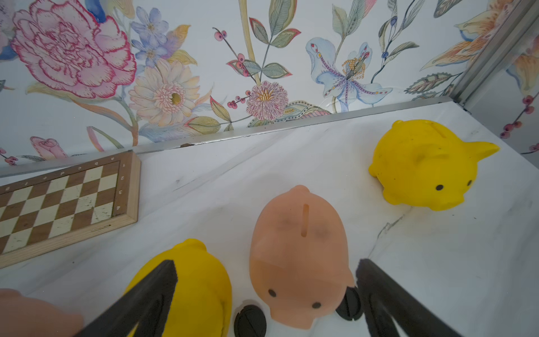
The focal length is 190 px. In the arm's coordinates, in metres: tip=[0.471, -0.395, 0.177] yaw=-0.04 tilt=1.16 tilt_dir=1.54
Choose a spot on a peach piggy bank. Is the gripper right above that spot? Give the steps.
Peach piggy bank: at (302, 277)
Spot straight below the gripper: (270, 293)
Offset right in the image ≈ 0.026 m
Offset up in the image ≈ 0.008 m
Image right, in the arm's axes = (cos(yaw), sin(yaw)) = (cos(-0.04), sin(-0.04)) = (0.999, -0.040)
Image up, in the arm's axes = (-sin(yaw), cos(yaw)) = (0.040, 0.999)
Move = offset right × image right + offset up × image up = 0.026 × (0.999, -0.040) + 0.008 × (0.040, 0.999) = (0.026, 0.007) m
New position = tip + move = (0.471, -0.395) + (0.026, 0.007) = (0.497, -0.388) m
Distance to move = √(0.026² + 0.007²) = 0.027 m
Lined up (within 0.02 m)? 0.027 ≥ 0.02, so no
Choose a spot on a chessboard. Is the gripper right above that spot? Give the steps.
Chessboard: at (64, 206)
Spot straight below the gripper: (270, 293)
Offset right in the image ≈ -0.296 m
Offset up in the image ≈ 0.109 m
Image right, in the arm's axes = (cos(yaw), sin(yaw)) = (cos(-0.04), sin(-0.04)) = (0.999, -0.040)
Image up, in the arm's axes = (-sin(yaw), cos(yaw)) = (0.040, 0.999)
Move = offset right × image right + offset up × image up = -0.296 × (0.999, -0.040) + 0.109 × (0.040, 0.999) = (-0.291, 0.121) m
New position = tip + move = (0.471, -0.395) + (-0.291, 0.121) = (0.180, -0.274) m
Distance to move = √((-0.291)² + 0.121²) = 0.315 m
Lined up (within 0.02 m)? 0.315 ≥ 0.02, so no
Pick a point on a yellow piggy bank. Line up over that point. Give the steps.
Yellow piggy bank: at (424, 166)
Spot straight below the gripper: (270, 293)
Offset right in the image ≈ 0.178 m
Offset up in the image ≈ 0.112 m
Image right, in the arm's axes = (cos(yaw), sin(yaw)) = (cos(-0.04), sin(-0.04)) = (0.999, -0.040)
Image up, in the arm's axes = (-sin(yaw), cos(yaw)) = (0.040, 0.999)
Move = offset right × image right + offset up × image up = 0.178 × (0.999, -0.040) + 0.112 × (0.040, 0.999) = (0.182, 0.105) m
New position = tip + move = (0.471, -0.395) + (0.182, 0.105) = (0.653, -0.290) m
Distance to move = √(0.182² + 0.105²) = 0.210 m
Lined up already (within 0.02 m)? 0.210 ≥ 0.02, so no
